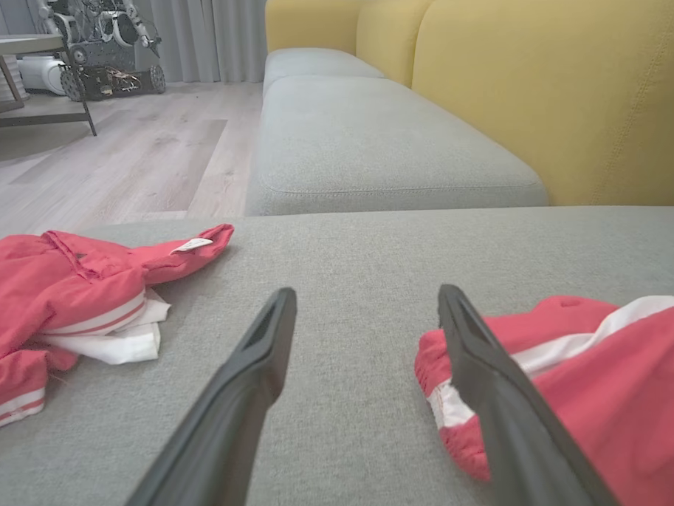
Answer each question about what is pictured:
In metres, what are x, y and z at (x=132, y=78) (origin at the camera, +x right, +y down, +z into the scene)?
(-1.532, -1.310, 2.820)

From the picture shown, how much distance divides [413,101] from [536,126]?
424mm

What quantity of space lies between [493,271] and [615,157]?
1.530ft

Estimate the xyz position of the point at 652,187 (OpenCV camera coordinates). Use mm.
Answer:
(571, -121, 601)

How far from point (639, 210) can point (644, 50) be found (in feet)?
0.881

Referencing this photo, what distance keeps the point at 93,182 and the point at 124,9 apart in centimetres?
206.4

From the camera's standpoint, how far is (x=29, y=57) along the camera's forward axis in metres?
2.748

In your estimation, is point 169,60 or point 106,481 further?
point 169,60

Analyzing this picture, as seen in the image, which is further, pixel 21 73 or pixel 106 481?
pixel 21 73

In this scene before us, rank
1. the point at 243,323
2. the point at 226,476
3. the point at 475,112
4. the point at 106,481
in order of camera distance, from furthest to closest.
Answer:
the point at 475,112 → the point at 243,323 → the point at 106,481 → the point at 226,476

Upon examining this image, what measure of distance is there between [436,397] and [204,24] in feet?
12.665

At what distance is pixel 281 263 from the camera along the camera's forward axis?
1.129 feet

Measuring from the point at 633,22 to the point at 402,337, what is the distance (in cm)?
66.3

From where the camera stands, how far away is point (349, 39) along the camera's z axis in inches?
100.75

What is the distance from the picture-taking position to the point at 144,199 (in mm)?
1349

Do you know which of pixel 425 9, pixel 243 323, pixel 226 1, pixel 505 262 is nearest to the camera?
pixel 243 323

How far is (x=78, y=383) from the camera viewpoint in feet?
0.779

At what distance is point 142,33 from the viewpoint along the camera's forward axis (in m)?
2.835

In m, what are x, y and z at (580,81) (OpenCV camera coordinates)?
(0.446, -0.316, 0.627)

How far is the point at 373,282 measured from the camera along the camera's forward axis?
315mm

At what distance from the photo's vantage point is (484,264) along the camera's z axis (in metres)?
0.335

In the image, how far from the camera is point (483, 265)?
1.092 ft

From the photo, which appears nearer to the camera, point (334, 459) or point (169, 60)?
point (334, 459)
